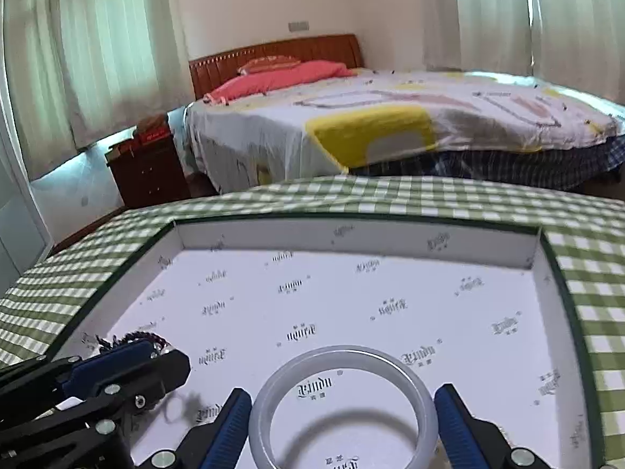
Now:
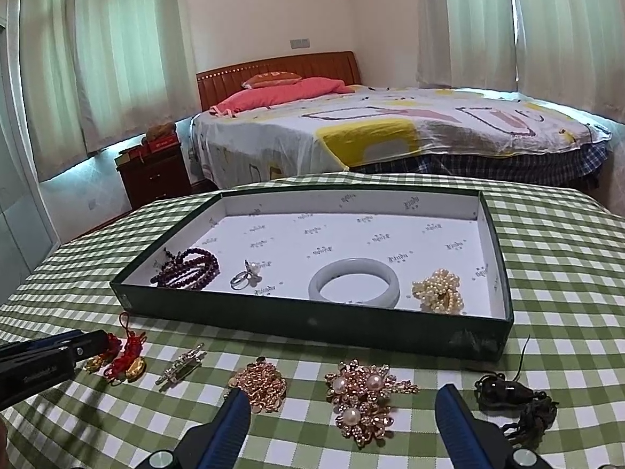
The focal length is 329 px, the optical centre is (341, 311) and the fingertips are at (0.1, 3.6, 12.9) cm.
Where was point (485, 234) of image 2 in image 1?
[551, 306]
